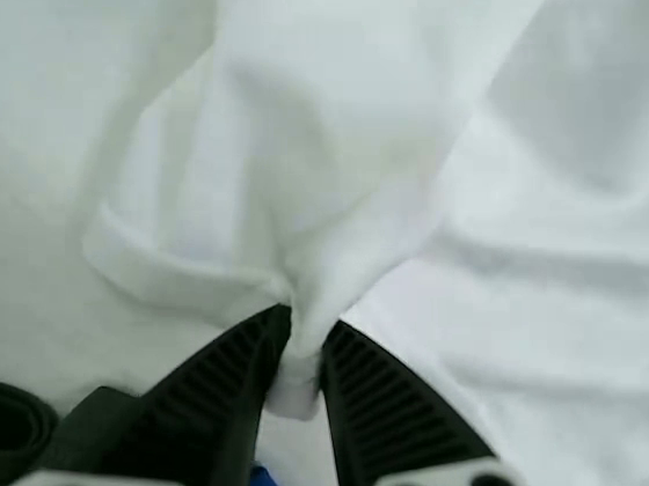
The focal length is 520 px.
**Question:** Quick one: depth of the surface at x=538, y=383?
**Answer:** I'd estimate 17.4 cm.

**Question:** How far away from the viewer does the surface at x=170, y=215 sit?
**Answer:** I'd say 14.6 cm.

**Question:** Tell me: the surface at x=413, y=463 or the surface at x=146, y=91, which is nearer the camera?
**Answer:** The surface at x=413, y=463, it seems.

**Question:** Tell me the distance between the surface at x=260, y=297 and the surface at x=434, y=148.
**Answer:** Around 6.6 cm.

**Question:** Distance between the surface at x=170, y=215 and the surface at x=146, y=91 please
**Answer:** approx 3.3 cm

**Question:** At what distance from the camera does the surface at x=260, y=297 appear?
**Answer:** I'd estimate 15.6 cm.

